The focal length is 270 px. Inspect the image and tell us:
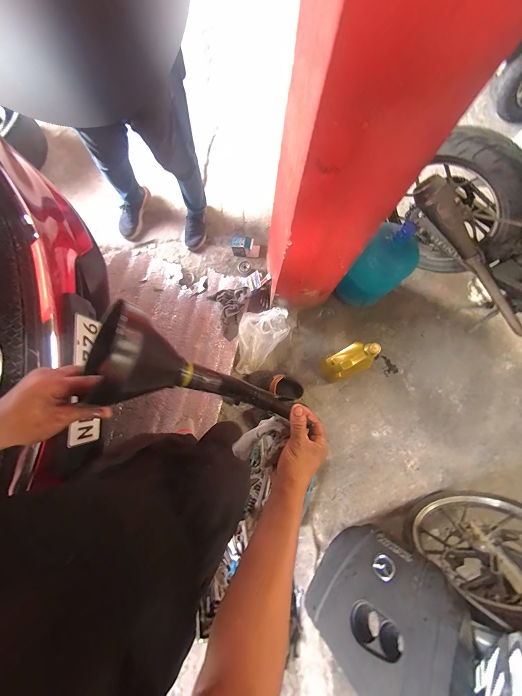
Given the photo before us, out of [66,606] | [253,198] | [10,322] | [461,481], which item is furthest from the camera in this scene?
[253,198]

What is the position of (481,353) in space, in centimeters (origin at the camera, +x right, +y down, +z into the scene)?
(105.9, 2.5, 129.0)

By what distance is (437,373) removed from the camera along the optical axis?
1.32m

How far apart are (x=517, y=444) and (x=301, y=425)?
1.47 meters

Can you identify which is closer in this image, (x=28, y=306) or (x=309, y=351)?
(x=28, y=306)

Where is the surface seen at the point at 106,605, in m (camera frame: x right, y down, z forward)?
(-0.266, 0.444, 0.462)

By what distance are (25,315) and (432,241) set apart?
1443 mm

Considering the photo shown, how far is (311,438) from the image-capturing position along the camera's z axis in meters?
0.43

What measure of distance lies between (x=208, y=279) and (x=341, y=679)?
1.81 meters

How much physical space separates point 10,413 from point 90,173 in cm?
182.0

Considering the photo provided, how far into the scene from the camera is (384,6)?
0.33m

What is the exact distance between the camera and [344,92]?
1.366 feet

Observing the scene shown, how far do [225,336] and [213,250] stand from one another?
49.6cm

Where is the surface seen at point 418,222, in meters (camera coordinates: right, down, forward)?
(0.652, -0.520, 1.109)

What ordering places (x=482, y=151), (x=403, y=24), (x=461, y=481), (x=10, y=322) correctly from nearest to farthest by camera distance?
(x=403, y=24)
(x=10, y=322)
(x=482, y=151)
(x=461, y=481)

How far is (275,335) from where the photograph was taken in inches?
50.48

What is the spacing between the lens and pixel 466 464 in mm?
1217

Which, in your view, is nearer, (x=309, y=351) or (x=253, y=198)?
(x=309, y=351)

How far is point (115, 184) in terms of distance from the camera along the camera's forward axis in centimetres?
122.8

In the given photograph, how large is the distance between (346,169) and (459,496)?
1343mm

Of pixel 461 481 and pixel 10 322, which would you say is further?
pixel 461 481

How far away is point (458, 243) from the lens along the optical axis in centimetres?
95.1

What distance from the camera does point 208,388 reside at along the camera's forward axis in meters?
0.40
